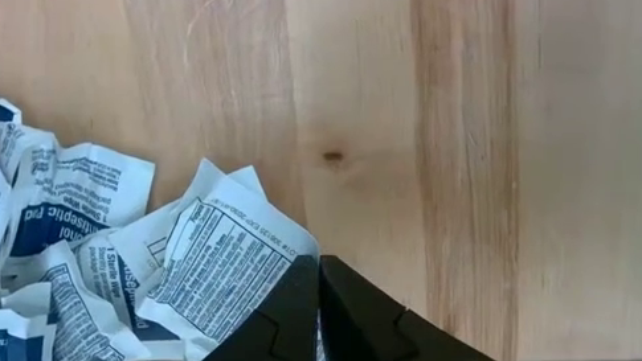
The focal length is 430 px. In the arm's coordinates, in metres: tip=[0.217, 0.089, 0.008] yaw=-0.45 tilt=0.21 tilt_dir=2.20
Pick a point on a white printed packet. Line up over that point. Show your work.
White printed packet: at (111, 280)
Going straight down, the gripper lands at: (333, 250)
Error right in the picture ≈ -0.063 m
Error up in the picture ≈ -0.008 m
Picture right, in the arm's axes = (cos(yaw), sin(yaw)) = (cos(-0.45), sin(-0.45)) = (0.900, -0.435)
Picture up, in the arm's axes = (-sin(yaw), cos(yaw)) = (0.435, 0.900)
Move = error right · picture right + error up · picture up = -0.063 · (0.900, -0.435) + (-0.008) · (0.435, 0.900) = (-0.060, 0.020) m
New position = tip + move = (0.217, 0.089) + (-0.060, 0.020) = (0.157, 0.109) m
Distance to move = √((-0.060)² + 0.020²) = 0.063 m
Lined up to begin with (within 0.02 m)? 0.063 ≥ 0.02, so no
